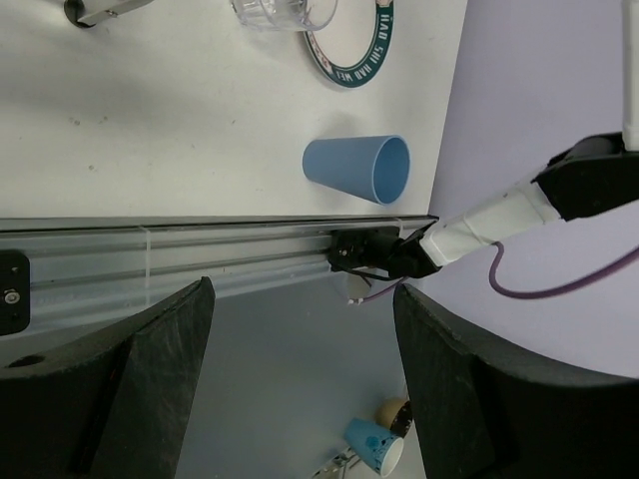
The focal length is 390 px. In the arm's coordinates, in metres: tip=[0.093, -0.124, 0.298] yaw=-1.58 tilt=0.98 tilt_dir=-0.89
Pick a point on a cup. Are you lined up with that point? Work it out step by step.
Cup: pixel (364, 167)
Going straight down, the gripper lands at: (54, 188)
Gap right in the picture ≈ 0.289 m
Gap up in the picture ≈ 0.001 m
Picture right, in the arm's axes = (cos(yaw), sin(yaw)) = (cos(-1.58), sin(-1.58)) = (-0.009, -1.000)
Picture up, in the arm's axes = (-sin(yaw), cos(yaw)) = (1.000, -0.009)
Move = gap right · picture right + gap up · picture up = 0.289 · (-0.009, -1.000) + 0.001 · (1.000, -0.009) = (-0.002, -0.289) m
New position = tip + move = (0.093, -0.124) + (-0.002, -0.289) = (0.091, -0.413) m
Distance to move = √((-0.002)² + (-0.289)²) = 0.289 m
Lined up (within 0.02 m)? 0.289 ≥ 0.02, so no
